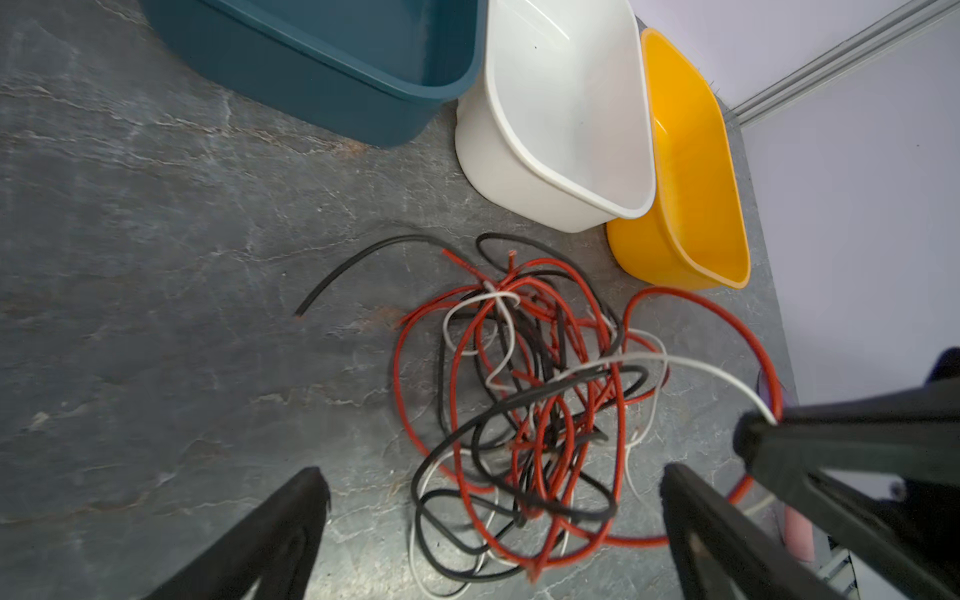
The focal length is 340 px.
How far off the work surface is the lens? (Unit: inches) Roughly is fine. approximately 8 inches
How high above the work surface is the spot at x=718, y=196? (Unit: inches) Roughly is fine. approximately 2 inches
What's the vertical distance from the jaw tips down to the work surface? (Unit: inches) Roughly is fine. approximately 4 inches
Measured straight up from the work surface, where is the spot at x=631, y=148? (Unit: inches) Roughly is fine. approximately 2 inches
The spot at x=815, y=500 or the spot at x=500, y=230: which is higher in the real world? the spot at x=815, y=500
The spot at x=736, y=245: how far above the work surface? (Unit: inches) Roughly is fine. approximately 2 inches
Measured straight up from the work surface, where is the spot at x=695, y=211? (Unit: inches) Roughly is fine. approximately 1 inch
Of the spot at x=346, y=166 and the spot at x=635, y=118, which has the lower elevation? the spot at x=346, y=166
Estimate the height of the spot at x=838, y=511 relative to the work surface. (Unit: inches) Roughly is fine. approximately 6 inches
